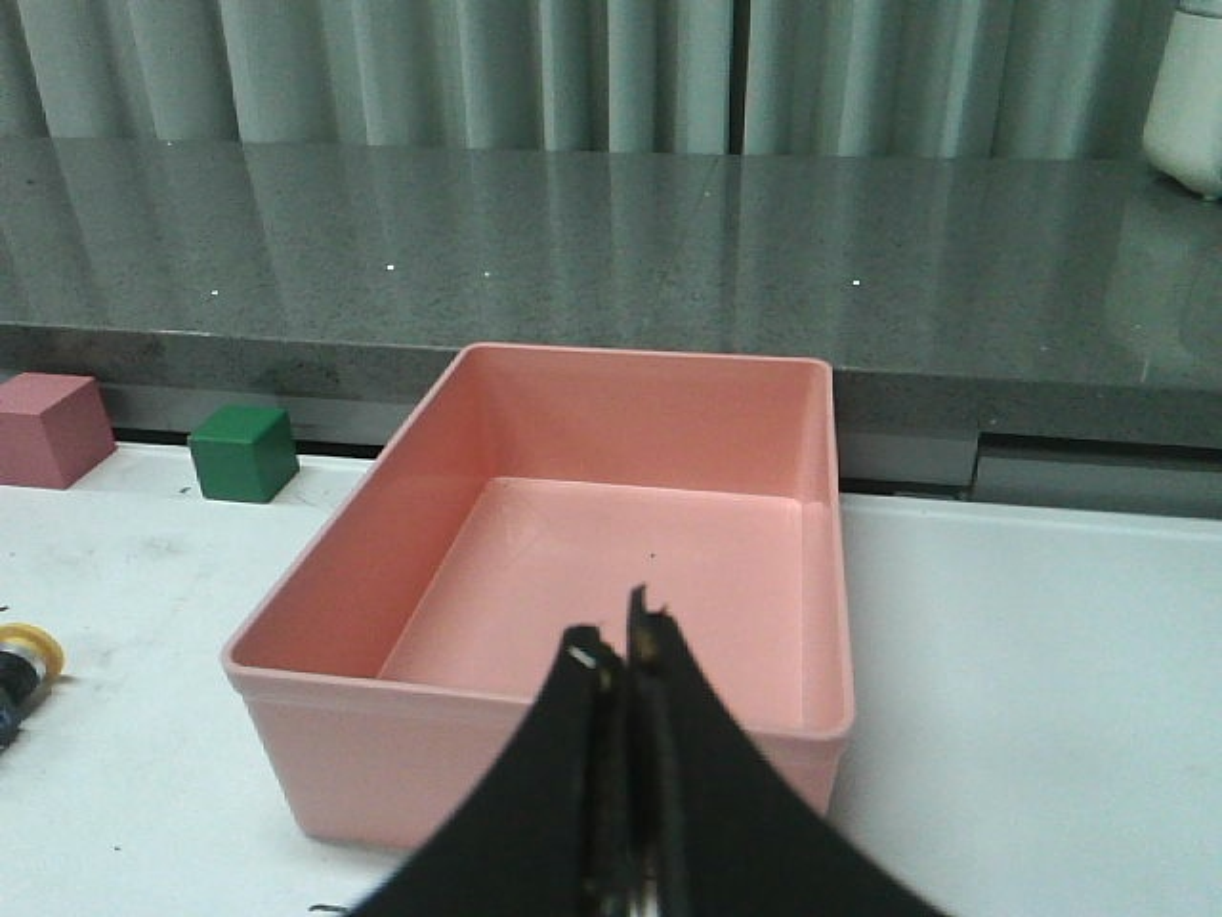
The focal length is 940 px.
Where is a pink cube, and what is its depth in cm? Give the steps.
Position in the image: (58, 434)
Edge pixels: (58, 375), (58, 488)
Size in the image = 488 - 375 = 113 px
Physical size ≈ 8.3 cm
Depth = focal length * physical size / size in the image = 940 * 8.3 / 113 = 69.0 cm
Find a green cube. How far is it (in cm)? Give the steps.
Position in the image: (243, 453)
Edge pixels: (244, 405), (244, 501)
Size in the image = 501 - 405 = 96 px
Physical size ≈ 6.7 cm
Depth = focal length * physical size / size in the image = 940 * 6.7 / 96 = 65.6 cm
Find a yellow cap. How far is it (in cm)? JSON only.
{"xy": [35, 644], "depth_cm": 48.5}
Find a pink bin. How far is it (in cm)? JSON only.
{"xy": [558, 478], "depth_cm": 65.3}
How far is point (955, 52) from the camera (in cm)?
107.4
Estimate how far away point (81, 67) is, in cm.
127.3
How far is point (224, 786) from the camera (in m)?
0.437
